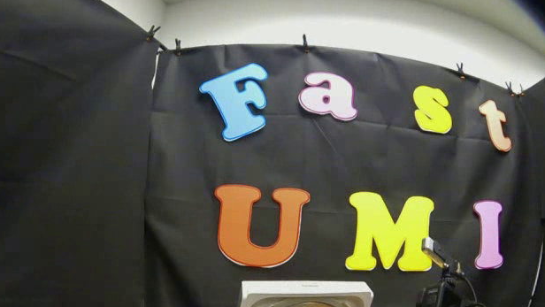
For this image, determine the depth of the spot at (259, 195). About 917 millimeters.
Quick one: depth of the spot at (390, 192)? About 931 millimeters.
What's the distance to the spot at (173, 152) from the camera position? About 939 millimeters.
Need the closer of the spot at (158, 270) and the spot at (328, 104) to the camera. The spot at (158, 270).
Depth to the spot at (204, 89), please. About 1041 millimeters.
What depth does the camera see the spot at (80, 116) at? About 646 millimeters.
